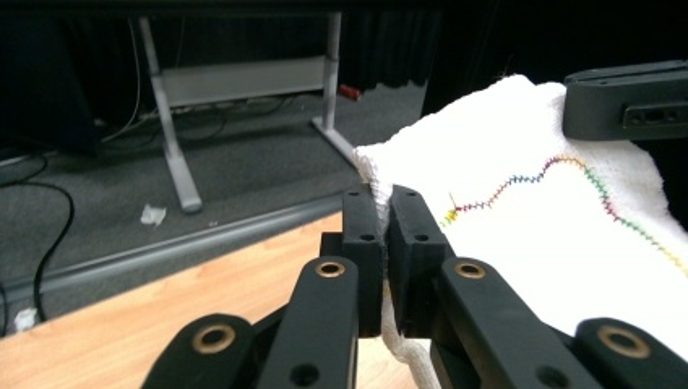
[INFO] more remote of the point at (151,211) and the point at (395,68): the point at (395,68)
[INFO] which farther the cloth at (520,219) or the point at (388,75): the point at (388,75)
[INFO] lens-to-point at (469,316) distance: 2.3 inches
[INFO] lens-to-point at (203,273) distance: 14.0 inches
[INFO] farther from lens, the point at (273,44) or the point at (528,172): the point at (273,44)
